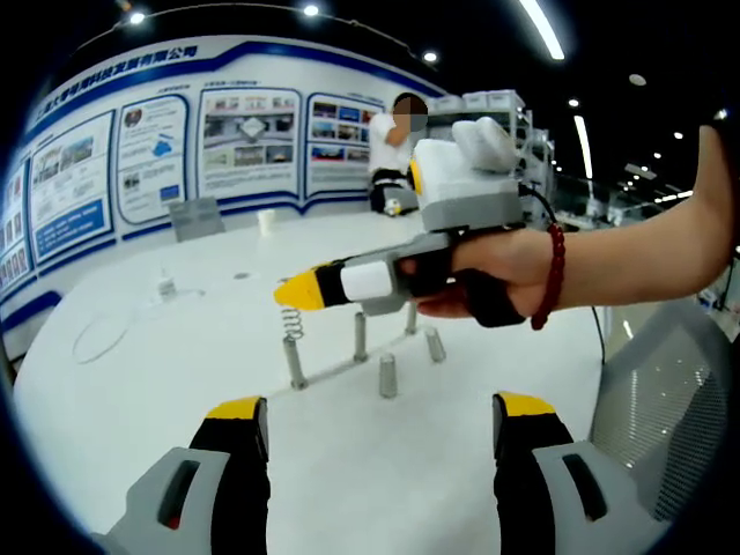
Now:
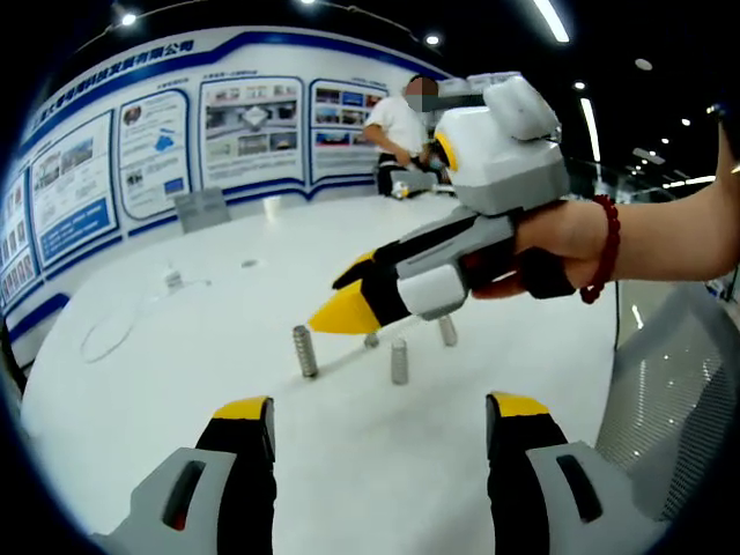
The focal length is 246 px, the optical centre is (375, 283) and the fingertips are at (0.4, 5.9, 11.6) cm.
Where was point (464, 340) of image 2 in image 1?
[452, 357]
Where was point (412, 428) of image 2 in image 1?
[402, 437]
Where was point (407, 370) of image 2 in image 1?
[396, 383]
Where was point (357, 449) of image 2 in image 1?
[348, 456]
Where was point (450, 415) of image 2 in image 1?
[439, 426]
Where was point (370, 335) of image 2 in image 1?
[360, 351]
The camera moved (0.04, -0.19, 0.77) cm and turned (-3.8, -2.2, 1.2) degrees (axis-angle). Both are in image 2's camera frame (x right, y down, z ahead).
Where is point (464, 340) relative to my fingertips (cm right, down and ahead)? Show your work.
Same point in image 1: (452, 357)
Lens distortion: small
Without the rotation = (452, 357) rotated by (3.8, 2.2, -1.2) degrees = (462, 339)
Shift in x = 462 - 464 = -2 px, too small to triangulate
Estimated depth: about 26.5 cm
Right of the camera: about 10.2 cm
Down from the camera: about 6.6 cm
Offset = (right, down, depth) - fingertips = (10.2, 6.6, 26.5) - (0.4, 5.9, 11.6) = (9.8, 0.7, 14.9) cm
Between the fingers? no
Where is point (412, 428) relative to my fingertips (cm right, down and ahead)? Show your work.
Same point in image 1: (402, 437)
Lens distortion: too large to triangulate
Estimated depth: about 17.1 cm
Right of the camera: about 2.9 cm
Down from the camera: about 11.6 cm
Offset = (right, down, depth) - fingertips = (2.9, 11.6, 17.1) - (0.4, 5.9, 11.6) = (2.5, 5.7, 5.5) cm
Between the fingers? no
